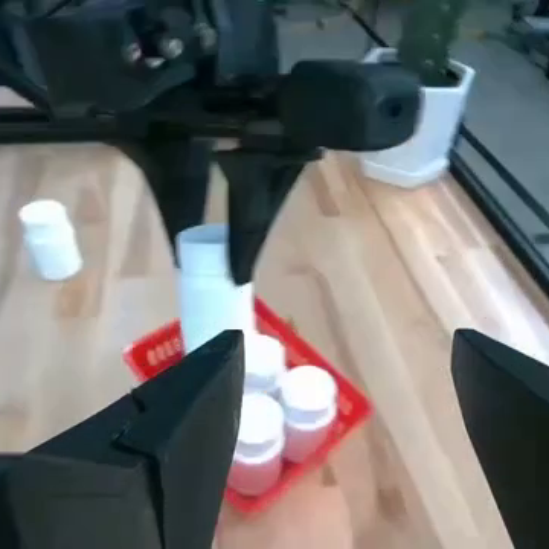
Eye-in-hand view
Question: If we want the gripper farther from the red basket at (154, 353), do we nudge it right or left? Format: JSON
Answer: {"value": "right"}

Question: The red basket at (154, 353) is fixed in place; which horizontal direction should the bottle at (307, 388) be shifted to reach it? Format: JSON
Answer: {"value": "left"}

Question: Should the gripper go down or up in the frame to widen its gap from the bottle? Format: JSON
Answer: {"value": "up"}

